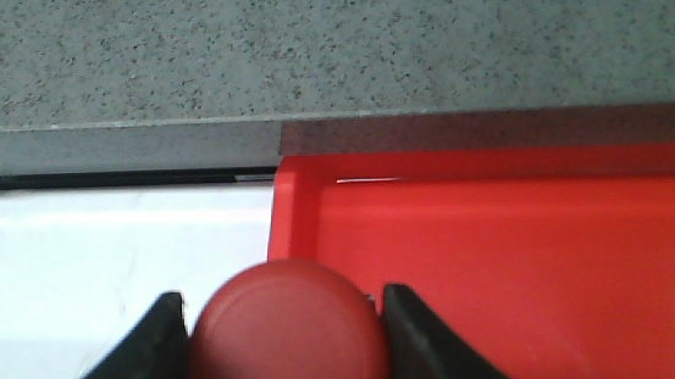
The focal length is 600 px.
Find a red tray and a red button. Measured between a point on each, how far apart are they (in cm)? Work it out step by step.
Red tray: pixel (504, 260), depth ≈ 34.5 cm
Red button: pixel (291, 363), depth ≈ 9.8 cm
Offset in the image plane ≈ 12.8 cm
Depth offset = 34.5 - 9.8 = 24.7 cm
Distance = √(offset in the image plane² + depth offset²) = √(12.8² + 24.7²) = 27.8 cm
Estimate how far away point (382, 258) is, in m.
0.362
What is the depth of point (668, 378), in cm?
29.9
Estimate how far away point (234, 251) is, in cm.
39.0
